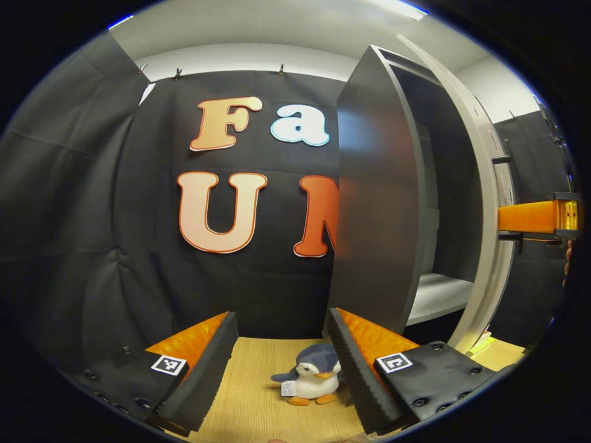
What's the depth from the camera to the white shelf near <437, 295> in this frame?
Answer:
312 millimetres
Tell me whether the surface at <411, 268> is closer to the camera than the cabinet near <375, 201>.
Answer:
yep
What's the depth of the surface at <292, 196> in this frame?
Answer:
629 millimetres
